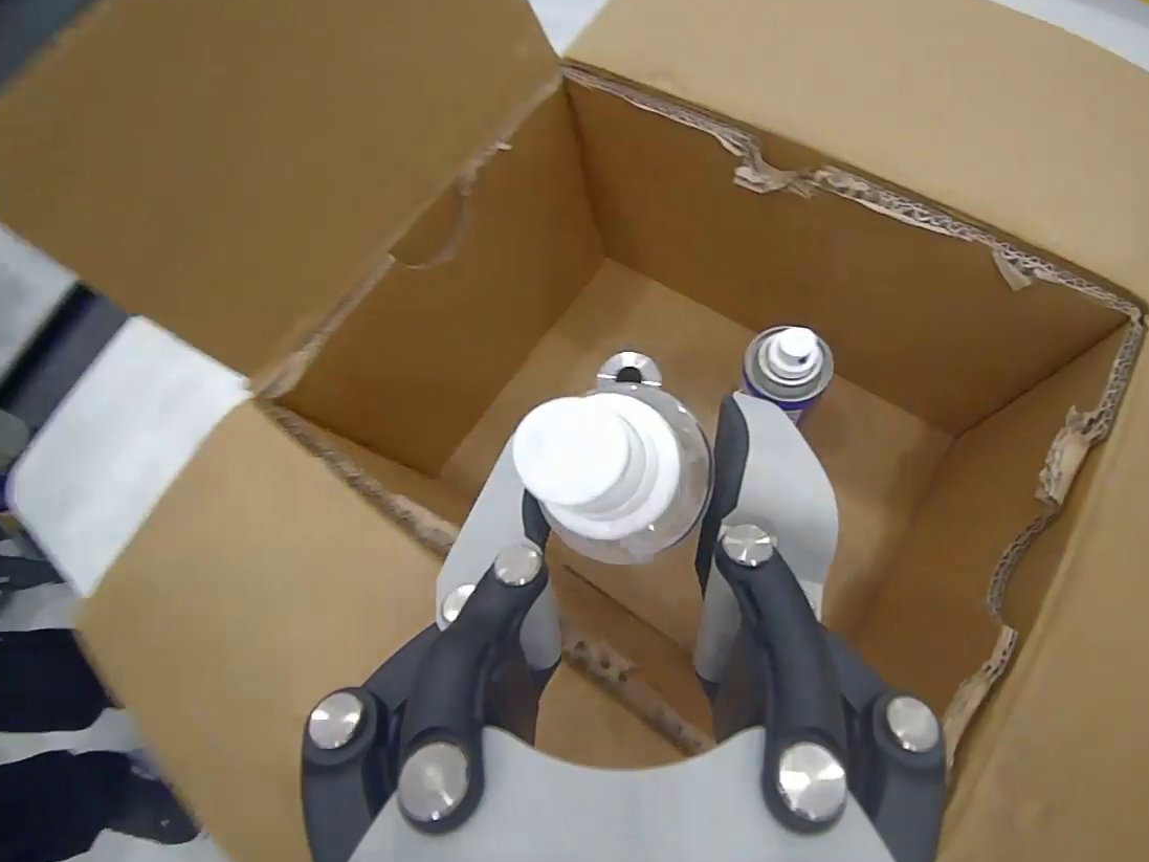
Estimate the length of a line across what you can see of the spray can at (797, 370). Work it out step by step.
True span ≈ 4.5 cm
Edges: (749, 345), (827, 387)
Apparent span = √((827 − 749)² + (387 − 345)²) = 89 px
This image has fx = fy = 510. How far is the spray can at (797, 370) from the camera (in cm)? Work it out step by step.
Distance = focal length × true span ÷ apparent span = 510 × 4.5 ÷ 89 = 25.8 cm
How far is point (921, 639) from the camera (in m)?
0.222
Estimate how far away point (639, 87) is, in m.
0.260
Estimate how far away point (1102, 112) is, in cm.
21.7
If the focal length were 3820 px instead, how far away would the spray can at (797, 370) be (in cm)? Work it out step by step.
Distance = focal length × true span ÷ apparent span = 3820 × 4.5 ÷ 89 = 193.1 cm
